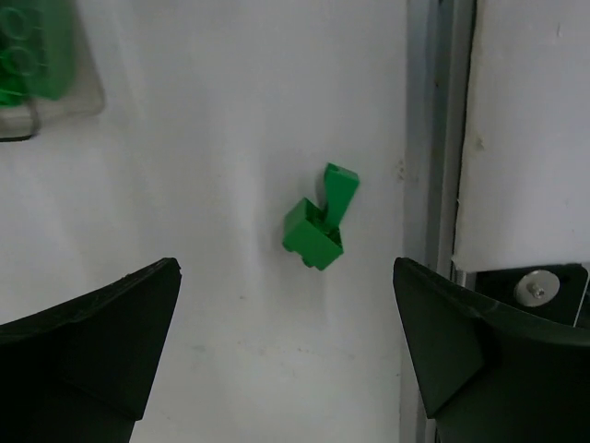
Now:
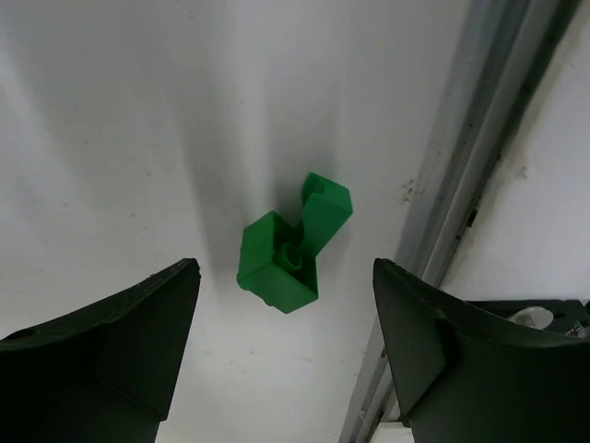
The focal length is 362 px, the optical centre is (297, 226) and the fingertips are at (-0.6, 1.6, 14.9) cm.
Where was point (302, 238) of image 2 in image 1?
[327, 213]
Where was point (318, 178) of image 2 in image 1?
[333, 165]
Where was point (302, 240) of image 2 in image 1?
[327, 214]
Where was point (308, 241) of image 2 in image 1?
[331, 213]
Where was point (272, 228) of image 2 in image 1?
[304, 204]
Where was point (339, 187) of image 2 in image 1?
[350, 171]
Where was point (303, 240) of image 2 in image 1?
[328, 213]
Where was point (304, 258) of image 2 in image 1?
[331, 229]
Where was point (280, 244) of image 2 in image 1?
[312, 217]
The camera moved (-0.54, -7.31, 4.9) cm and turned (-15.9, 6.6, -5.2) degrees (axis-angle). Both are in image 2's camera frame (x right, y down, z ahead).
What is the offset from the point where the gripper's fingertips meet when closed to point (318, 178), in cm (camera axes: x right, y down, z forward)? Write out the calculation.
Match in image 1: (333, 165)
Lens distortion: small
With the camera's turn undone = (333, 165) rotated by (15.9, -6.6, 5.2) degrees = (303, 56)
Parallax in y = 56 - 178 = -122 px
Pixels from centre = 56 - 226 = -170 px
Depth = (focal length * move down - pixels from centre * move ahead) / parallax = (362 * (-7.31) - (-170) * 4.9) / (-122) = (-2646.22 - (-833)) / (-122) = -1813.22 / (-122) = 14.9 cm
Right of the camera = (x - centre x) * depth / focal length = (318 - 297) * 14.9 / 362 = 0.9 cm
Down from the camera = (y - centre y) * depth / focal length = (178 - 226) * 14.9 / 362 = -2.0 cm
Offset = (right, down, depth) - fingertips = (0.9, -2.0, 14.9) - (-0.6, 1.6, 14.9) = (1.5, -3.6, 0.0) cm
Would closing now pinch that exact spot? no
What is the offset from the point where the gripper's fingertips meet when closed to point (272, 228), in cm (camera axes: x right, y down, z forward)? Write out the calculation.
Match in image 1: (304, 204)
Lens distortion: small
With the camera's turn undone = (304, 204) rotated by (15.9, -6.6, 5.2) degrees = (268, 97)
Parallax in y = 97 - 228 = -131 px
Pixels from centre = 97 - 226 = -129 px
Depth = (focal length * move down - pixels from centre * move ahead) / parallax = (362 * (-7.31) - (-129) * 4.9) / (-131) = (-2646.22 - (-632.1)) / (-131) = -2014.12 / (-131) = 15.4 cm
Right of the camera = (x - centre x) * depth / focal length = (272 - 297) * 15.4 / 362 = -1.1 cm
Down from the camera = (y - centre y) * depth / focal length = (228 - 226) * 15.4 / 362 = 0.1 cm
Offset = (right, down, depth) - fingertips = (-1.1, 0.1, 15.4) - (-0.6, 1.6, 14.9) = (-0.5, -1.5, 0.5) cm
Would closing now pinch that exact spot? maybe
